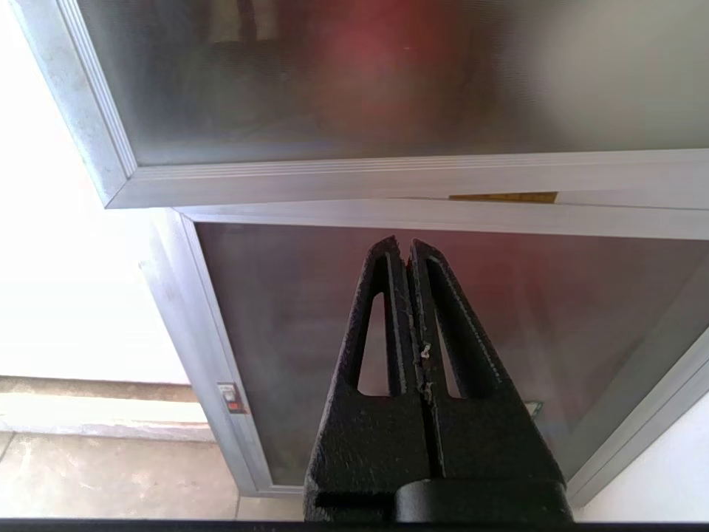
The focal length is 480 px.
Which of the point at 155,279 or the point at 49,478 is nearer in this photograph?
the point at 155,279

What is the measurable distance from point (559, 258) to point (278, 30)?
1.035ft

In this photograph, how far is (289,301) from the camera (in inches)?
20.45

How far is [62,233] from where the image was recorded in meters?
0.77

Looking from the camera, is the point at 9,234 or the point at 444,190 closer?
the point at 444,190

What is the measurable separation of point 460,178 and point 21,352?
105.5 cm

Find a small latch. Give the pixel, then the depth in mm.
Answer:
[227,395], 673 mm

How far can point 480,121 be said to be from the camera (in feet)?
1.19

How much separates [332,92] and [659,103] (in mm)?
240

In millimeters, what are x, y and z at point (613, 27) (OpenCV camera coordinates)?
(172, -158, 311)

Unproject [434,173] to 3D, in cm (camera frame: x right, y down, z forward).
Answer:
(6.5, -7.6, 38.8)

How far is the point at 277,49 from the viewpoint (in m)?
0.33

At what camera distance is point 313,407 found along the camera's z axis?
69.1cm

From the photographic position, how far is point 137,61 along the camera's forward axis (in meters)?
0.34

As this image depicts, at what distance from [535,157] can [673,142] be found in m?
0.10

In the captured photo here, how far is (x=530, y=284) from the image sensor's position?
0.48 metres

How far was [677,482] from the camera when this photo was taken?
2.159 feet

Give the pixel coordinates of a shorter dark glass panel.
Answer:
[554, 295]
